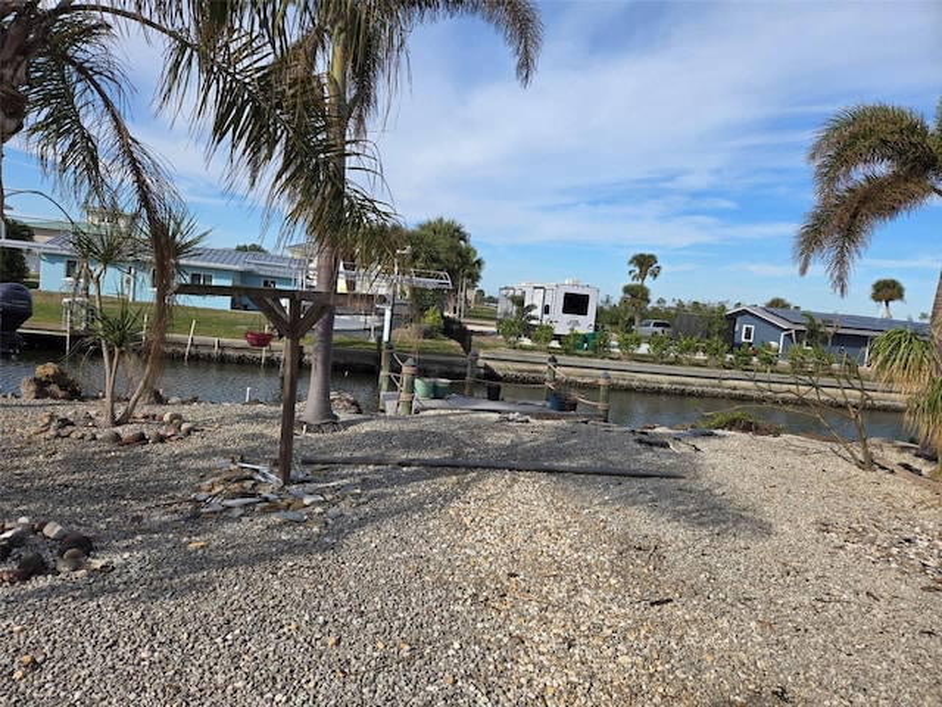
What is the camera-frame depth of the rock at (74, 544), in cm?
393.6
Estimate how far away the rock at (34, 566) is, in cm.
360.1
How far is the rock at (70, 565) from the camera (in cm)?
369.7
